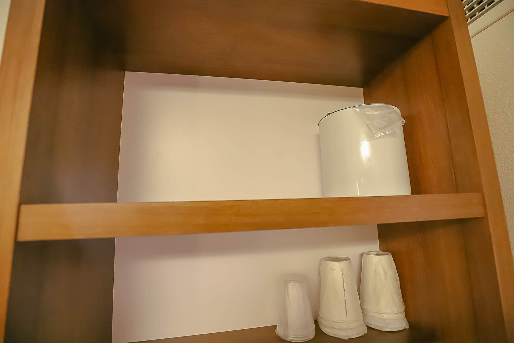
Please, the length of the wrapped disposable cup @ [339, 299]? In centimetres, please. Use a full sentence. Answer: The estimate for the length of the wrapped disposable cup @ [339, 299] is 14.4 cm.
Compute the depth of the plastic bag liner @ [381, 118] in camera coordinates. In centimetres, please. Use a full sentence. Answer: The distance between the camera and the plastic bag liner @ [381, 118] comes out to 55.4 cm.
